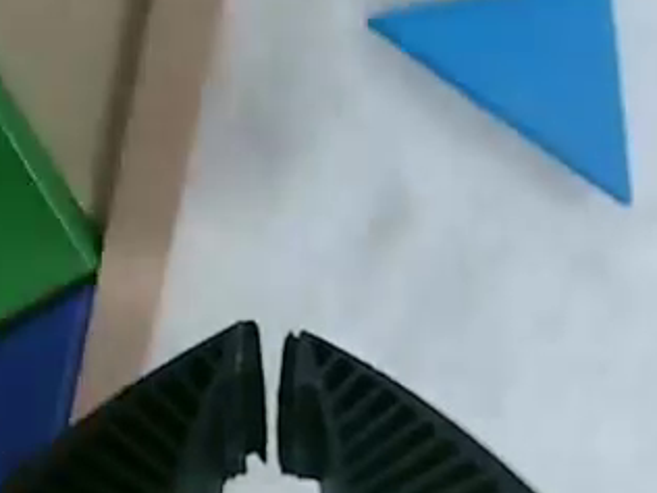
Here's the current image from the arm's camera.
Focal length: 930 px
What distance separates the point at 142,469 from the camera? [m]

0.10m

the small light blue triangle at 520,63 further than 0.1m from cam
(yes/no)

yes

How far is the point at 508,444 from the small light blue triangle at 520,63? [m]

0.07m

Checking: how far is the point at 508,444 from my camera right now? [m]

0.16m

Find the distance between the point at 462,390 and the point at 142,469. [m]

0.07m

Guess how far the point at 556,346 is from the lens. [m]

0.16m

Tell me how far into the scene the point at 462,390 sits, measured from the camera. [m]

0.16m

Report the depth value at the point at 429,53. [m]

0.13m

